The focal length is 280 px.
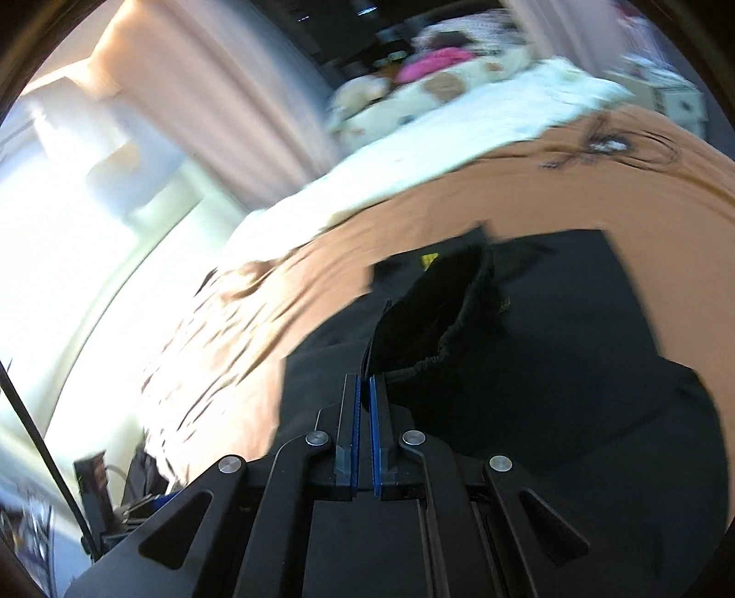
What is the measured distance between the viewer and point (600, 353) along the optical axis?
0.215 m

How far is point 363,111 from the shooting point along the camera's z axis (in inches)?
44.85

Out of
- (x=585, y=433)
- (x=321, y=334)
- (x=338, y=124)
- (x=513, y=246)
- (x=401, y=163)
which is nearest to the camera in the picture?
(x=585, y=433)

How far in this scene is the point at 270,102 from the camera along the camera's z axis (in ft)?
3.313

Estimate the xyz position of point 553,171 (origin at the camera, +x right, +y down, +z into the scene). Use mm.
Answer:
(373, -279, 429)

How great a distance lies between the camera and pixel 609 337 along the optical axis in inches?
8.49

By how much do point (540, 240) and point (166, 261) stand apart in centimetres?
138.8

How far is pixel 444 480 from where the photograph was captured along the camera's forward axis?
6.2cm

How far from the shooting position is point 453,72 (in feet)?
3.150

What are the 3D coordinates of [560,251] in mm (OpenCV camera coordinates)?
(267, -82, 321)

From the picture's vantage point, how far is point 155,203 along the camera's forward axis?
3.685 ft

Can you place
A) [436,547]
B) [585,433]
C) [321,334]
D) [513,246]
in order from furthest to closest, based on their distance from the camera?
[321,334] → [513,246] → [585,433] → [436,547]

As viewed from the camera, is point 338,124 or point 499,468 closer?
point 499,468

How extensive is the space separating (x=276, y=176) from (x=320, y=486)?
1.529 metres

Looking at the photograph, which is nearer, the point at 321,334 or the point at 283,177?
the point at 321,334

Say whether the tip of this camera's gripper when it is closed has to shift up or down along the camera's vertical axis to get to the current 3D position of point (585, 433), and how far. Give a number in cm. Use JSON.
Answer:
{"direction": "down", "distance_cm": 7.1}

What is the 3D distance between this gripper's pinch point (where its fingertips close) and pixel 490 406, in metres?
0.183

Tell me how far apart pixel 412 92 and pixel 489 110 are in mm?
527

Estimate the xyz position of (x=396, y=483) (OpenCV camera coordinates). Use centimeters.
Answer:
(0.8, 4.5, 6.6)

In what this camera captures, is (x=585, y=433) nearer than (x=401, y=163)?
Yes

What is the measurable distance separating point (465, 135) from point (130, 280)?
136.6 centimetres

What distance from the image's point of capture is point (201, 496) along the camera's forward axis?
0.053m

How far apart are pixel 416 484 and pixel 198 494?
0.188ft

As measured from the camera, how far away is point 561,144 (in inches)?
17.89

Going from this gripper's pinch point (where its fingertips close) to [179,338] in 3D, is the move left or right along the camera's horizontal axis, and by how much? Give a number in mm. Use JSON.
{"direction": "left", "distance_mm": 598}

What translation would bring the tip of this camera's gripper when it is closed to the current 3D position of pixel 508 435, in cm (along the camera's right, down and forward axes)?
(13.2, 7.8, 9.7)

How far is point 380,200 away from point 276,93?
2.752ft
